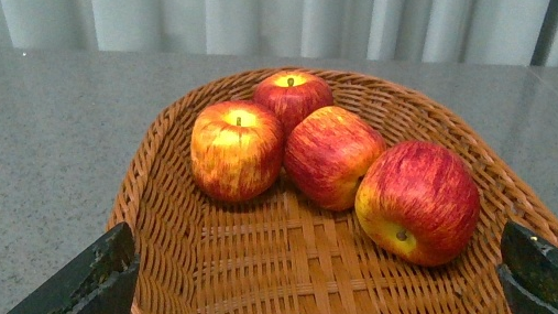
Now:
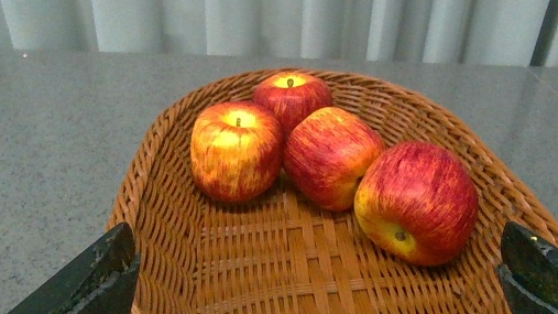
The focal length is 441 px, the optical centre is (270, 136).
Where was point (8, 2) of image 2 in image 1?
[7, 1]
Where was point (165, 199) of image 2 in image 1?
[165, 199]
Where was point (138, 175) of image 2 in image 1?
[138, 175]
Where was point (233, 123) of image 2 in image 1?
[234, 123]
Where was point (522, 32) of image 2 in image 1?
[522, 31]
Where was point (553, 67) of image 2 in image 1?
[553, 67]
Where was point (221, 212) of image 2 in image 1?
[221, 211]
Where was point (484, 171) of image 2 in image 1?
[486, 170]
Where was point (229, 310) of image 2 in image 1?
[229, 310]
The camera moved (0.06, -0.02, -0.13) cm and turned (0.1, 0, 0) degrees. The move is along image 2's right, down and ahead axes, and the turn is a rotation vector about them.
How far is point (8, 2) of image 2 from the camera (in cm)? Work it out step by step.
Match in image 1: (7, 1)
Lens distortion: small
With the camera's turn undone = (7, 1) rotated by (-0.1, 0, 0) degrees = (7, 2)
Shift in x = 7 - 8 = -1 px, too small to triangulate
Depth: about 62.8 cm
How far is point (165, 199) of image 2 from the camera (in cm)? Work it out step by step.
Match in image 1: (165, 199)
Lens distortion: small
With the camera's turn undone = (165, 199) rotated by (-0.1, 0, 0) degrees = (165, 200)
Shift in y = 200 - 199 = 1 px, too small to triangulate
Depth: about 28.2 cm
